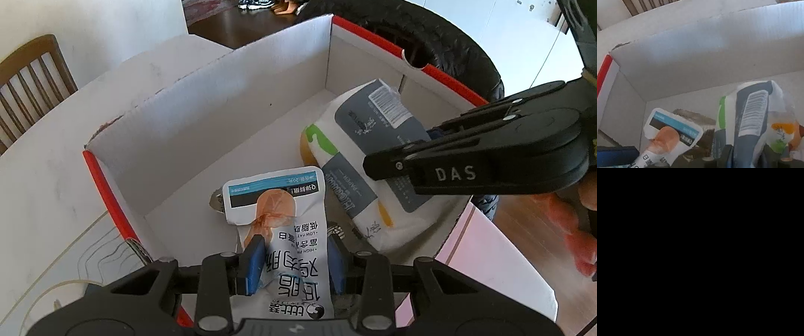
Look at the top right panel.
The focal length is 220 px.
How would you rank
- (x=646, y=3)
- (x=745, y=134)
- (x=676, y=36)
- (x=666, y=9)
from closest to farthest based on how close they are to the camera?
(x=745, y=134), (x=676, y=36), (x=666, y=9), (x=646, y=3)

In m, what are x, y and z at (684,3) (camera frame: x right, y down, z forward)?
(-0.049, -0.204, 0.529)

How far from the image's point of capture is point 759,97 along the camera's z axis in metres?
0.122

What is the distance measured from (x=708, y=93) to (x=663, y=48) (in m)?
0.090

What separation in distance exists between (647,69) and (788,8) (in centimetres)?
19.0

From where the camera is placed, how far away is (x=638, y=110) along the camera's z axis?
1.025 feet

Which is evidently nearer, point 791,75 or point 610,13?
point 791,75

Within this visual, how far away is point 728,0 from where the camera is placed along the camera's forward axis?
0.469 metres

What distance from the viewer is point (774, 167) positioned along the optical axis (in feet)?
0.301

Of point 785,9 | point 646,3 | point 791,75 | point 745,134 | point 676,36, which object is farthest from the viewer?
point 646,3

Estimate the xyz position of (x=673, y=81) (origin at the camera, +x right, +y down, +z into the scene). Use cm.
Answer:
(-3.8, -0.4, 30.3)

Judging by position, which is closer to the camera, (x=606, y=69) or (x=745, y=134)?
(x=745, y=134)

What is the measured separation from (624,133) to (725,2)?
352 mm

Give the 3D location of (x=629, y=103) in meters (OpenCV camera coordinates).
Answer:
(-0.100, 0.025, 0.294)

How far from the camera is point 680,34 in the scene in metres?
0.249

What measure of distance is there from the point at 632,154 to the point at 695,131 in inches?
2.45

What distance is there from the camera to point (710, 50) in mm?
262

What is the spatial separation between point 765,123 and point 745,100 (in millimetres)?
22

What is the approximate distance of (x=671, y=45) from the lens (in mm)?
259

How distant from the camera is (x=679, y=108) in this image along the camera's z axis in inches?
12.11

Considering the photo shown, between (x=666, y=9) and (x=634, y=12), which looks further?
(x=634, y=12)

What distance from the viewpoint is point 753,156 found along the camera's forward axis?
10.1 centimetres

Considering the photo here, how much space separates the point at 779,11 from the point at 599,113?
0.227m
